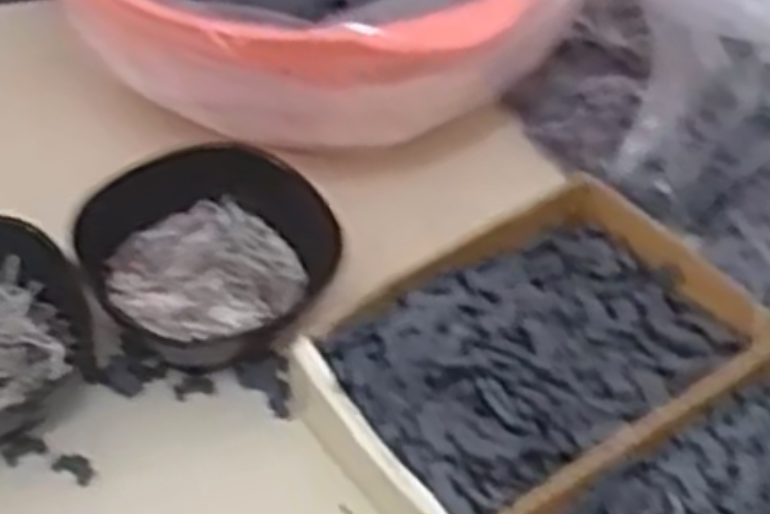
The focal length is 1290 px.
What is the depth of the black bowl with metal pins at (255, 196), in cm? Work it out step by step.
Edges: (123, 328), (292, 167)
Physical size ≈ 10.2 cm
Apparent size = √((292 − 123)² + (328 − 167)²) = 233 px
Depth = focal length × physical size ÷ apparent size = 1290 × 10.2 ÷ 233 = 56.5 cm
